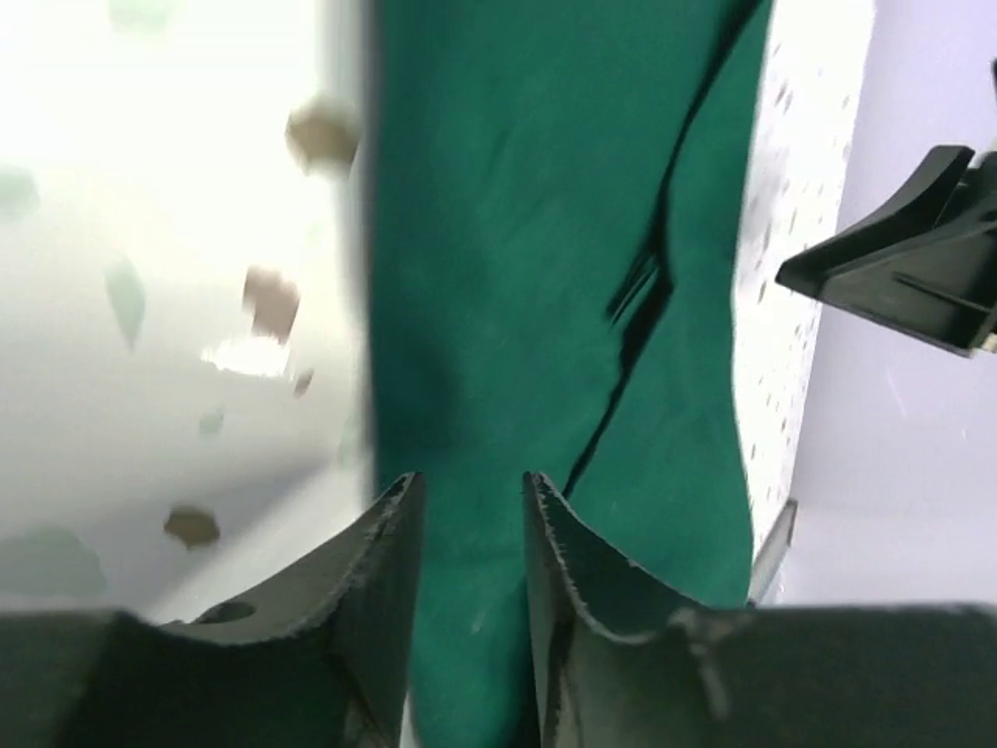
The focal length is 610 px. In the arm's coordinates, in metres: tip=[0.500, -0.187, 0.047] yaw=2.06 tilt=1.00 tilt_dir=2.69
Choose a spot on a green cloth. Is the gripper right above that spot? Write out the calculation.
Green cloth: at (531, 116)
Going straight down, the gripper lands at: (381, 442)
Offset right in the image ≈ 0.066 m
Offset up in the image ≈ 0.088 m
Image right, in the arm's axes = (cos(yaw), sin(yaw)) = (cos(2.06), sin(2.06)) = (-0.470, 0.883)
Image up, in the arm's axes = (-sin(yaw), cos(yaw)) = (-0.883, -0.470)
Move = offset right · image right + offset up · image up = 0.066 · (-0.470, 0.883) + 0.088 · (-0.883, -0.470) = (-0.109, 0.017) m
Target = tip + move = (0.500, -0.187) + (-0.109, 0.017) = (0.391, -0.170) m
Distance to move = √((-0.109)² + 0.017²) = 0.110 m
Lined up (within 0.02 m)? 0.110 ≥ 0.02, so no
